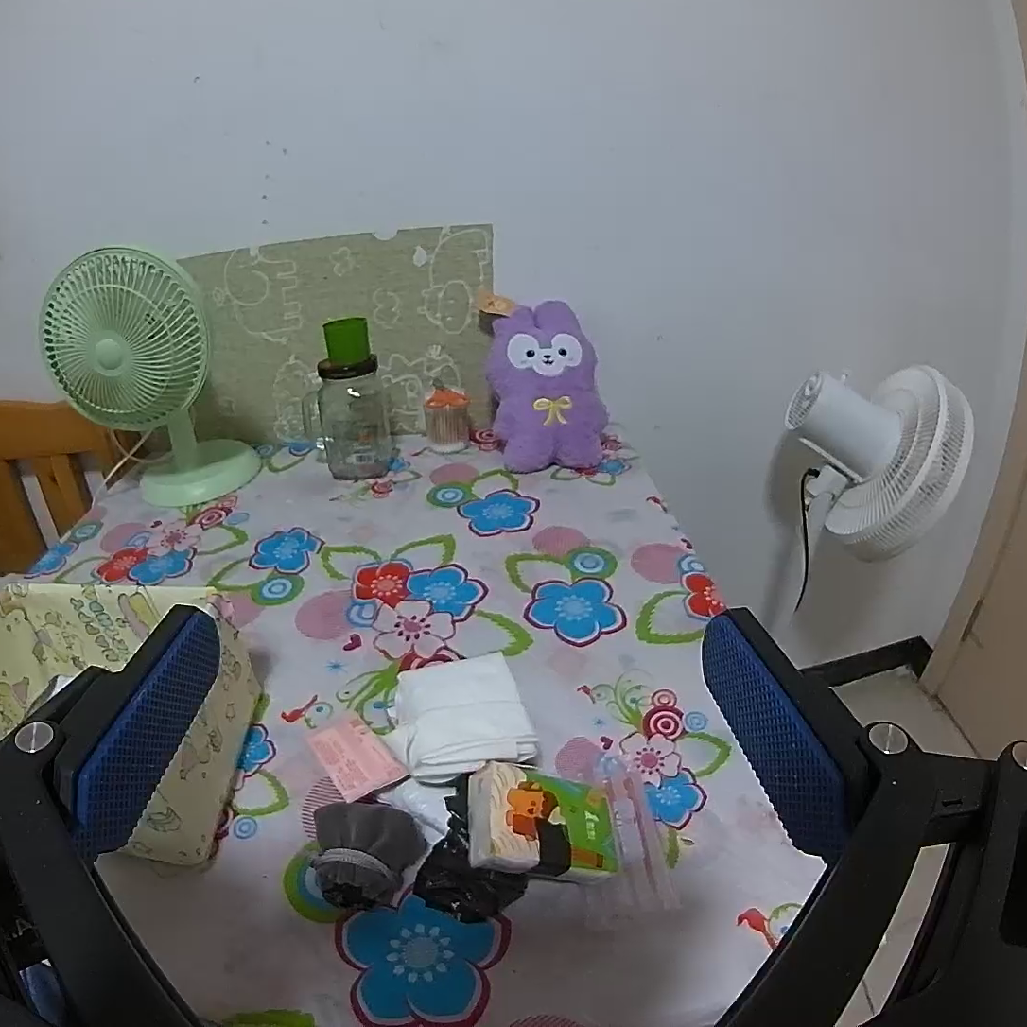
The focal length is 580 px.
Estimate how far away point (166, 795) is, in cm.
22.1
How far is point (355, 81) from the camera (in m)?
0.644
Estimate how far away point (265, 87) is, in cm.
64.0
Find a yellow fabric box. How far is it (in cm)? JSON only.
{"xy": [30, 635], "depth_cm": 34.3}
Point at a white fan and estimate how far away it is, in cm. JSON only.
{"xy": [897, 448], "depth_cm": 61.5}
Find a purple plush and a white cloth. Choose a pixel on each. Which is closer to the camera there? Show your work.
Purple plush: at (540, 367), depth: about 68.8 cm
White cloth: at (461, 717), depth: about 29.4 cm
Compare the depths: 29.4 < 68.8
Closer: white cloth
